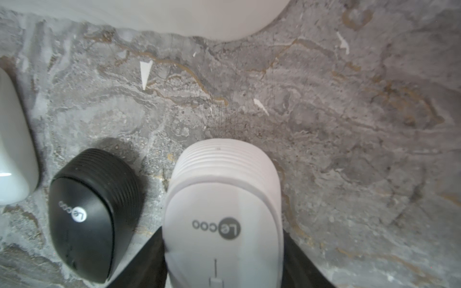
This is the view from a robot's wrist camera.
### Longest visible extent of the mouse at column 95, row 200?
7.9 cm

